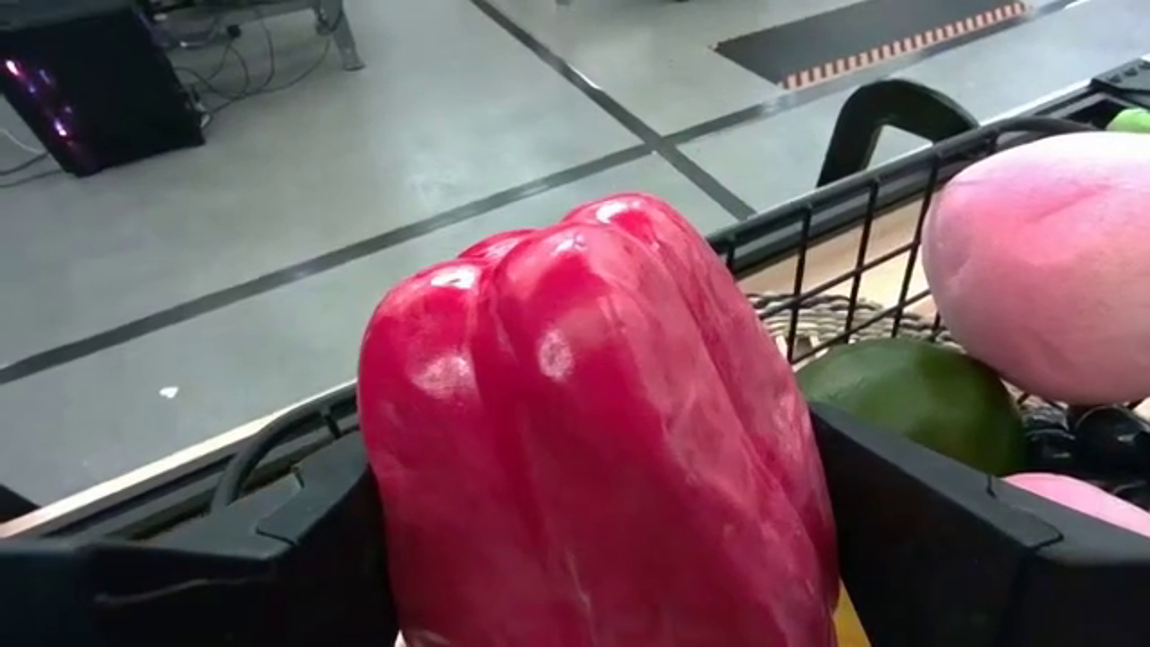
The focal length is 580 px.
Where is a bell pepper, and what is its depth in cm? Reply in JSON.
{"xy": [593, 452], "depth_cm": 7.0}
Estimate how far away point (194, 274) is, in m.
1.620
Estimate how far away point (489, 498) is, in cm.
7.3
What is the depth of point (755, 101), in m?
2.108
